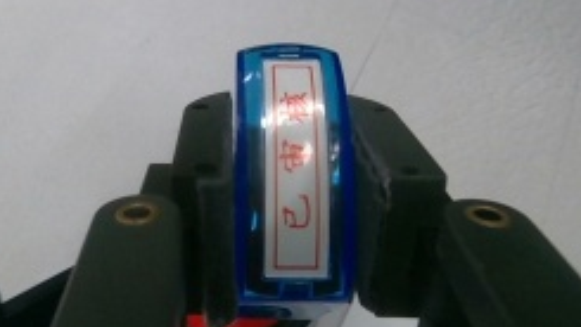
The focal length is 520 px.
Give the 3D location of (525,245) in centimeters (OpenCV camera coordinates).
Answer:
(3.3, 1.2, 7.4)

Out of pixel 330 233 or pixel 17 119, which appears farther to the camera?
pixel 17 119

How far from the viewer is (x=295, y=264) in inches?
3.85

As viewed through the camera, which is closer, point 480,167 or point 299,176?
point 299,176

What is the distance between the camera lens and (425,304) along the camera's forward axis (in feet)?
0.29

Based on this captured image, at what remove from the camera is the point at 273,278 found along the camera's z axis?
98 millimetres

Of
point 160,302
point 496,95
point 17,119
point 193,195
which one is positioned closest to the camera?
point 160,302

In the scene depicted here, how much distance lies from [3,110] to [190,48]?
79mm

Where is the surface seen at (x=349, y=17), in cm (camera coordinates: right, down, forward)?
(2.7, -6.7, 24.3)

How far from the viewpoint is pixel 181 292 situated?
2.56 inches

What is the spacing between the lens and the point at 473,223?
0.08m

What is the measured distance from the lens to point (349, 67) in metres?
0.23

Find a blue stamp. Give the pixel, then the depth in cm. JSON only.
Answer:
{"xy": [292, 181], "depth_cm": 9.8}

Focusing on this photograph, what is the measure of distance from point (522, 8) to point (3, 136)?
245mm

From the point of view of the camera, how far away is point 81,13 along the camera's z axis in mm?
218

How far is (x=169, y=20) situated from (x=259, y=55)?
133 millimetres

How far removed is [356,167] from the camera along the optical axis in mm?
100

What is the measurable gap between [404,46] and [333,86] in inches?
5.79
